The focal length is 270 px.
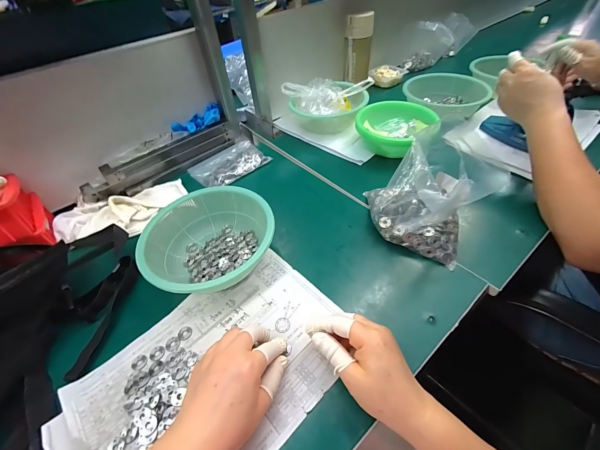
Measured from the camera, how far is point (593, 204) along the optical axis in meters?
0.360

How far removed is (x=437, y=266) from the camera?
1.251 feet

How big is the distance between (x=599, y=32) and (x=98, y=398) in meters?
2.918

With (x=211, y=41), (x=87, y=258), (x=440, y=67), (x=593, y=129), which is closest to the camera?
(x=87, y=258)

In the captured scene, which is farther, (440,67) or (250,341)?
(440,67)

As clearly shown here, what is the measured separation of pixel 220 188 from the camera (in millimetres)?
436

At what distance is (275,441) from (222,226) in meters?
0.310

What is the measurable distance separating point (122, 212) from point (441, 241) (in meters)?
0.533

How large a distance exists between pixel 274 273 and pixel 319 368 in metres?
0.142

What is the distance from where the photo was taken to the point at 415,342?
12.72 inches

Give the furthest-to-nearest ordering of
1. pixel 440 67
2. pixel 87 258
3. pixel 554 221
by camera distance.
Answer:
pixel 440 67 > pixel 87 258 > pixel 554 221

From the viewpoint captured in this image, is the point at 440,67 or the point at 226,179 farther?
the point at 440,67

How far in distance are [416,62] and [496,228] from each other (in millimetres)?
683

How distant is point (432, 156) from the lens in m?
0.422

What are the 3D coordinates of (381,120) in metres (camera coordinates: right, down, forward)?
(0.182, -0.235, 0.603)

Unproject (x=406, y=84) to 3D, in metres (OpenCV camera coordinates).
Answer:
(0.263, -0.346, 0.664)

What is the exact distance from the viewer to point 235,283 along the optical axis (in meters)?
0.384

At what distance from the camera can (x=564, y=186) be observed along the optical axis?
1.291 feet

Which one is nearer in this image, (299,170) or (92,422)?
(92,422)

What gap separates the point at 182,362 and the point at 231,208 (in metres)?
0.236

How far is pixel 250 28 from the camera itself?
53.3 centimetres

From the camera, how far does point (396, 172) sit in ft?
1.263

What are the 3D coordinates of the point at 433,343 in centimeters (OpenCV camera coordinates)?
(15.6, 13.8, 31.4)
